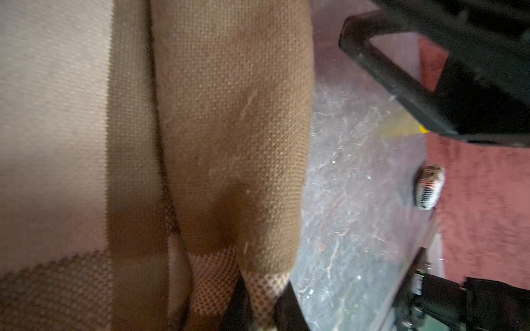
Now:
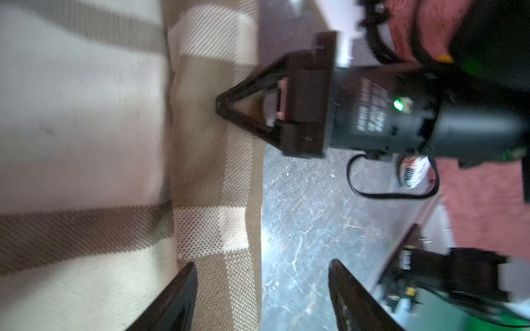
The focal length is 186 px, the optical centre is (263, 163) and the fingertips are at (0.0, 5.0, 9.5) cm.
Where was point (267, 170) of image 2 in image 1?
[316, 150]
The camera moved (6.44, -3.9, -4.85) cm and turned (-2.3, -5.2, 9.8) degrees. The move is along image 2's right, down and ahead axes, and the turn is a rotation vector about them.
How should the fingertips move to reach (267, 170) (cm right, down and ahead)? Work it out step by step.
Match in image 1: (316, 150)
Lens distortion: small
Without the rotation = (316, 150) rotated by (2.3, 5.2, -9.8) degrees = (331, 131)
Disparity in x = 331 - 267 = 64 px
Pixels from centre = 331 - 263 = 68 px
Depth = (focal length * move right - pixels from centre * move ahead) / disparity = (186 * 6.44 - 68 * (-4.85)) / 64 = (1197.84 - (-329.8)) / 64 = 1527.64 / 64 = 23.9 cm
Right of the camera = (x - centre x) * depth / focal length = (267 - 263) * 23.9 / 186 = 0.5 cm
Down from the camera = (y - centre y) * depth / focal length = (170 - 163) * 23.9 / 186 = 0.9 cm
Offset = (right, down, depth) - fingertips = (0.5, 0.9, 23.9) - (0.0, 5.0, 9.5) = (0.5, -4.1, 14.4) cm
Between the fingers? no
